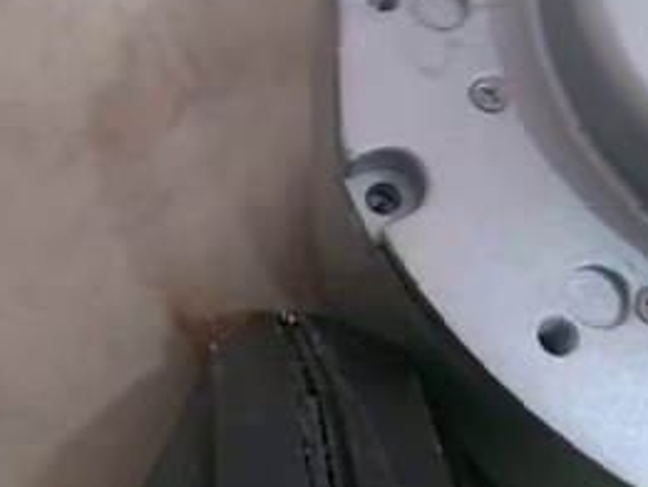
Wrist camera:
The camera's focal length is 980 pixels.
> need distance pixel (135, 192) to pixel (569, 98)
(a) 10 centimeters
(b) 2 centimeters
(c) 5 centimeters
(d) 23 centimeters
c
> Work out how far pixel (333, 470) is from the camera's viewpoint.
(a) 7 centimeters
(b) 3 centimeters
(c) 2 centimeters
a
> Distance of pixel (256, 110) relative to pixel (577, 212)?
(a) 5 centimeters
(b) 2 centimeters
a
> camera distance: pixel (115, 6) less than pixel (569, 98)?
(a) No
(b) Yes
a
> Can you measure pixel (170, 113) to pixel (333, 470)?
(a) 5 centimeters
(b) 3 centimeters
a
> From the camera, how far is pixel (135, 192)?
(a) 1 centimeter
(b) 3 centimeters
(c) 5 centimeters
(d) 11 centimeters
d
